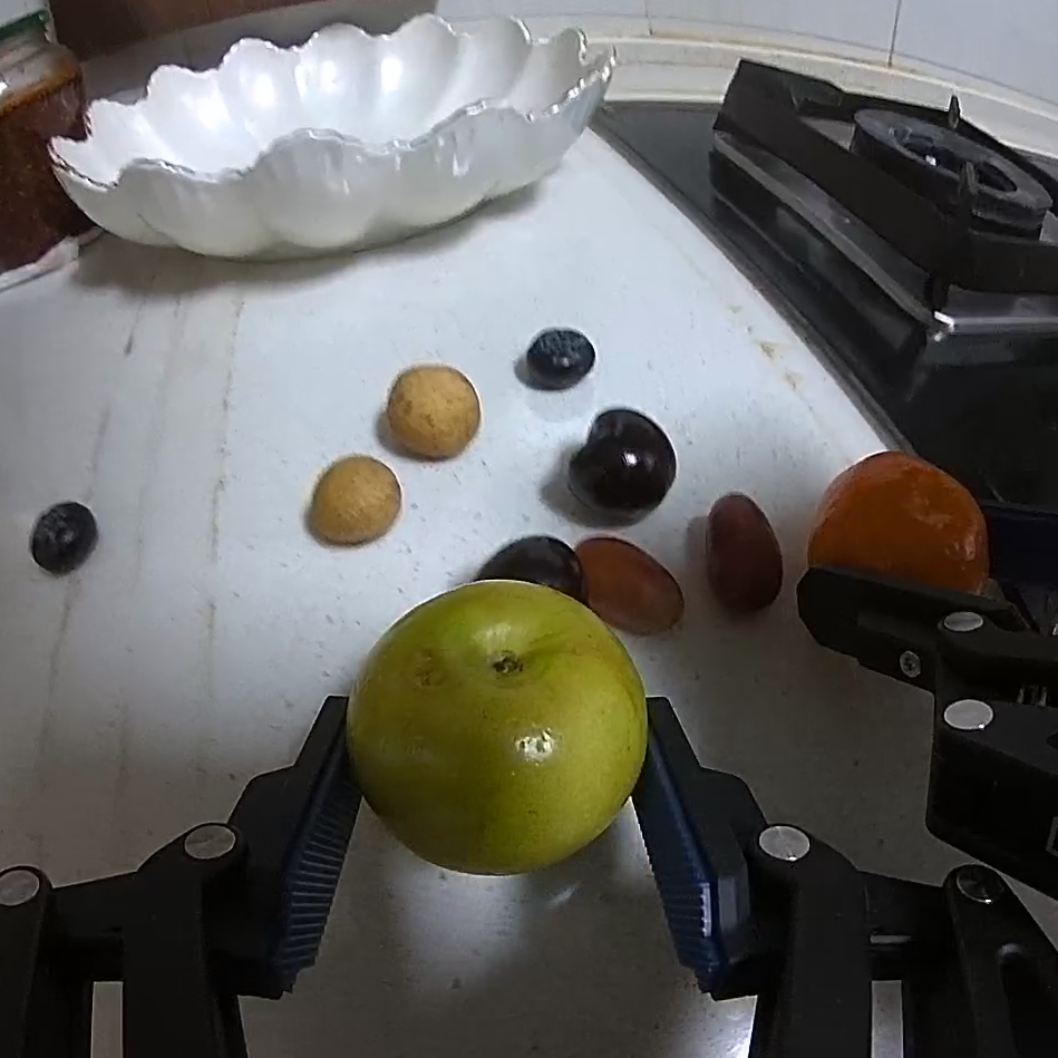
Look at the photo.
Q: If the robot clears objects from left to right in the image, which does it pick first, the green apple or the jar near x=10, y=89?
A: the jar
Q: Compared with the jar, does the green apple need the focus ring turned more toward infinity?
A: no
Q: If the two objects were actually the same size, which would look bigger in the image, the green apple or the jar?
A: the green apple
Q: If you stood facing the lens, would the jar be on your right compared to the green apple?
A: yes
